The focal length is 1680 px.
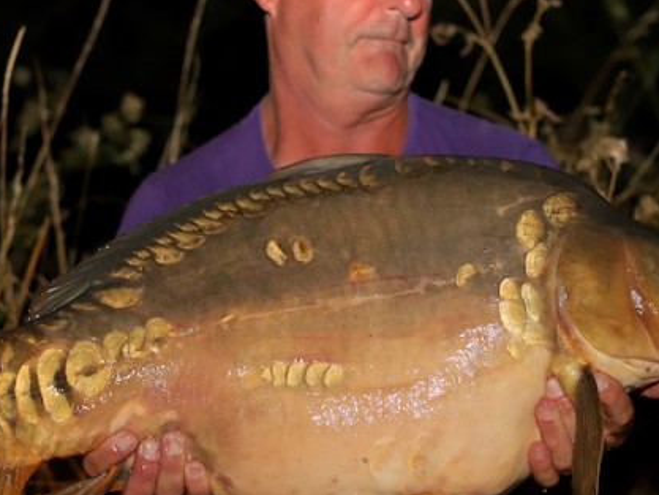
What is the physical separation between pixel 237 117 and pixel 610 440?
4265 mm

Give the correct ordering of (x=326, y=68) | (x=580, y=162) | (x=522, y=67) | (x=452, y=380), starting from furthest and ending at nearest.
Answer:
1. (x=522, y=67)
2. (x=580, y=162)
3. (x=326, y=68)
4. (x=452, y=380)

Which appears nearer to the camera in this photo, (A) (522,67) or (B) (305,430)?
(B) (305,430)

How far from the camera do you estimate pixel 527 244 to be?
1882 mm

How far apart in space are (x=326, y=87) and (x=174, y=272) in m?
0.53

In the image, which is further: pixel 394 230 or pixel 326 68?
pixel 326 68

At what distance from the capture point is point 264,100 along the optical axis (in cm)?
249

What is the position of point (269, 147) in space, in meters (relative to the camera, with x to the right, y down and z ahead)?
(-0.09, -0.14, 2.43)

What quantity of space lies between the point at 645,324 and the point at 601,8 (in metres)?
5.94

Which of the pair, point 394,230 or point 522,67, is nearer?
point 394,230

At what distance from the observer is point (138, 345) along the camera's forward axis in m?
1.84

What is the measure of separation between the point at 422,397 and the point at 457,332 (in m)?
0.08

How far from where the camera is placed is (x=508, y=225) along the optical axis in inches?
74.5

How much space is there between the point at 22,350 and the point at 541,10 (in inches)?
55.1

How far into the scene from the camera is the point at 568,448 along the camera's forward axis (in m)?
1.89

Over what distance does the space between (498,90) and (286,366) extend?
4.34 m

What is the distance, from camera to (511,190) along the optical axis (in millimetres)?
1916

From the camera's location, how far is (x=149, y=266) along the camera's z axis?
6.16 ft

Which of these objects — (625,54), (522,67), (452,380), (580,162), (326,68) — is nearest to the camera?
(452,380)

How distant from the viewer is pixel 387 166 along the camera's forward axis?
1.95 m

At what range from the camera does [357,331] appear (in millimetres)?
1859

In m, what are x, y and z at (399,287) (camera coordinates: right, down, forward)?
(0.08, 0.04, 1.87)

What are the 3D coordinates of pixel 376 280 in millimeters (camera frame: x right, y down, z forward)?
(53, 37, 1871)
